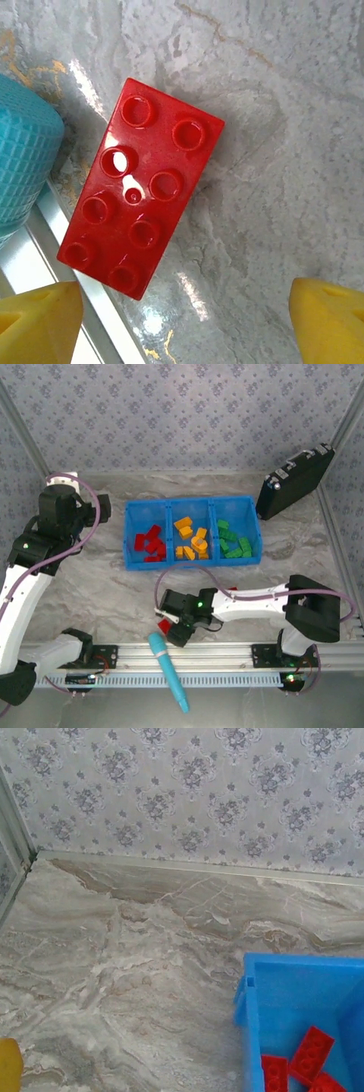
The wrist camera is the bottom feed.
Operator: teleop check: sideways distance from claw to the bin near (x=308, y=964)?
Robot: Right by 12 cm
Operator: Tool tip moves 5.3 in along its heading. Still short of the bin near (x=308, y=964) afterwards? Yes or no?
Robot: Yes
